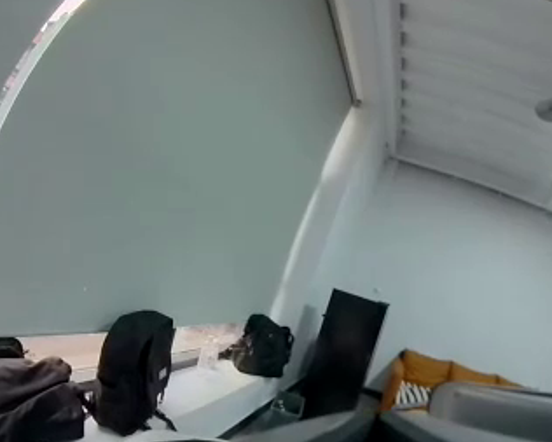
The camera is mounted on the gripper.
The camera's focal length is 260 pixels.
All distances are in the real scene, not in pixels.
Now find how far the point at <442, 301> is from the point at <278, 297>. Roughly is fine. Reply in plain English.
The point at <278, 297> and the point at <442, 301> sit about 1.7 meters from each other.
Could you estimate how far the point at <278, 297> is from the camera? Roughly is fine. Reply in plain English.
The camera is separated from the point at <278, 297> by 1.9 meters.
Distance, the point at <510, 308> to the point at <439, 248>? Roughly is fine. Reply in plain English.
The segment joining the point at <510, 308> and the point at <439, 248> has a length of 1.0 meters.
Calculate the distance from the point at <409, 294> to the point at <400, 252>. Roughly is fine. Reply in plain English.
The actual distance between the point at <409, 294> and the point at <400, 252> is close to 0.5 meters.
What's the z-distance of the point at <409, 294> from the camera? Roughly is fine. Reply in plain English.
The distance from the camera to the point at <409, 294> is 2.3 meters.
